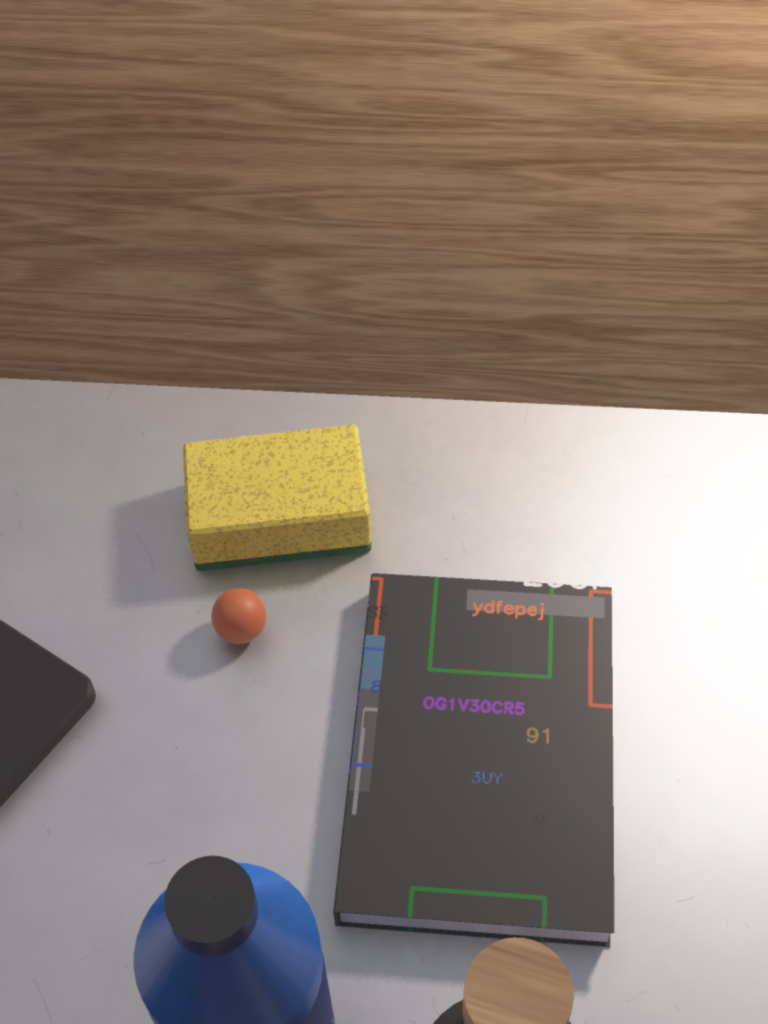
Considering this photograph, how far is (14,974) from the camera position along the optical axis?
2.065 ft

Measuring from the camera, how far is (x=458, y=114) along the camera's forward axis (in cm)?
95.8

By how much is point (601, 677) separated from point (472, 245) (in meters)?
0.458

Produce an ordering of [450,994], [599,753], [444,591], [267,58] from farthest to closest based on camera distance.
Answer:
[267,58]
[444,591]
[599,753]
[450,994]

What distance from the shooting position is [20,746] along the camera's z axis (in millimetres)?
682

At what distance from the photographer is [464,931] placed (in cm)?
63.5

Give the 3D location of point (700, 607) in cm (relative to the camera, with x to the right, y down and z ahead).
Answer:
(16.2, 4.9, 73.2)

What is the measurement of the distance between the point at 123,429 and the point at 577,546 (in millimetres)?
265

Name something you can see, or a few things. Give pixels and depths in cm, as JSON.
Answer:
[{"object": "ball", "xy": [238, 616], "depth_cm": 70.6}, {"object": "sponge", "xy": [276, 498], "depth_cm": 73.6}]

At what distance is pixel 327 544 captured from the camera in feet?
2.449

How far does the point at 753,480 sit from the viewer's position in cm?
78.0

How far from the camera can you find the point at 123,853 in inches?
26.05

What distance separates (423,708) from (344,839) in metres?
0.075

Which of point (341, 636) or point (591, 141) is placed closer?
point (341, 636)

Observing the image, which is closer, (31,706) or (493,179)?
(31,706)

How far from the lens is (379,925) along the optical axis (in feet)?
2.091

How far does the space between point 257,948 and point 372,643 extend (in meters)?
0.235

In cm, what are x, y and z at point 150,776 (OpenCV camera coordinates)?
(-11.2, 12.7, 68.4)
